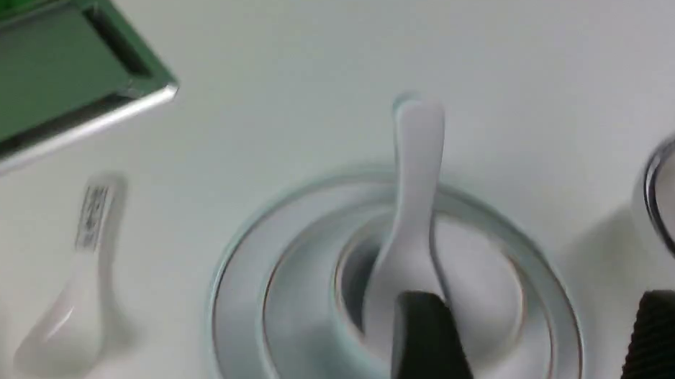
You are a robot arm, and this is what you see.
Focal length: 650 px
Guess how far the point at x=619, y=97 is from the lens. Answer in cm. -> Approx. 43.6cm
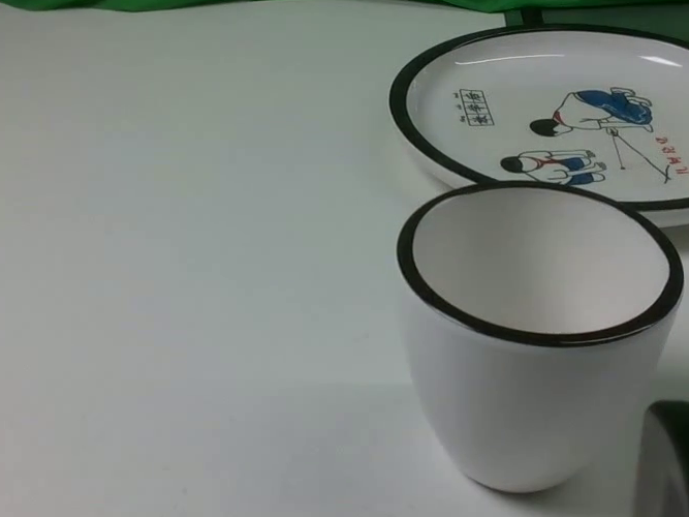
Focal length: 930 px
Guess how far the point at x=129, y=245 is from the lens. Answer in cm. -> Approx. 40.0cm
